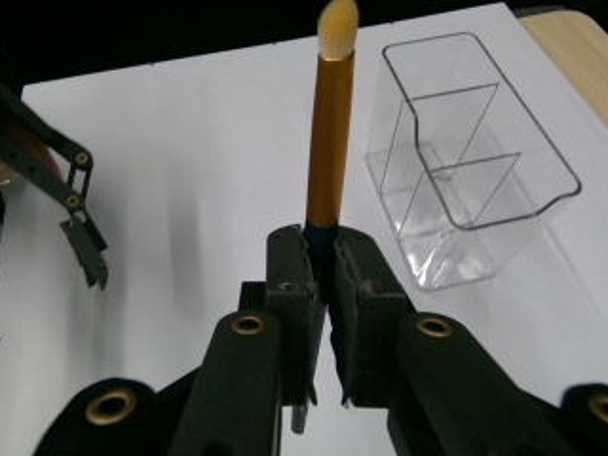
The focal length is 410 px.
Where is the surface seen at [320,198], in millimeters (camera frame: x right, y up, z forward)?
(3, 7, 93)

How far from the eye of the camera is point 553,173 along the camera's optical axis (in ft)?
0.73

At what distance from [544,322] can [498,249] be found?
0.232 feet

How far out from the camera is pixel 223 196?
1.061ft

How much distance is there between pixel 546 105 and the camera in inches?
14.98

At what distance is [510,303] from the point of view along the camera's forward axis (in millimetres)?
284

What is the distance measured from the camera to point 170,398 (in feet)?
0.21

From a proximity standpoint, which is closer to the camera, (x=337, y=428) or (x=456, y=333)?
(x=456, y=333)

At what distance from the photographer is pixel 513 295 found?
0.29 m

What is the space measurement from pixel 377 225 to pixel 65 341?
0.23m

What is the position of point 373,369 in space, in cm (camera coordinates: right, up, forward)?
(1.3, -2.7, 7.9)

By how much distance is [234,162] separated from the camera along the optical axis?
13.43 inches

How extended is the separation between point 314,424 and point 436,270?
117mm

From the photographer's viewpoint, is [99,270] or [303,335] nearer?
[303,335]

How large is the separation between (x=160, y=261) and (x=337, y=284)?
231 mm

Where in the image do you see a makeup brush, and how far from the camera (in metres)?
(329, 122), 0.084 metres

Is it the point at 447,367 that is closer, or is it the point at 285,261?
the point at 447,367

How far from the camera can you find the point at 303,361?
80 mm
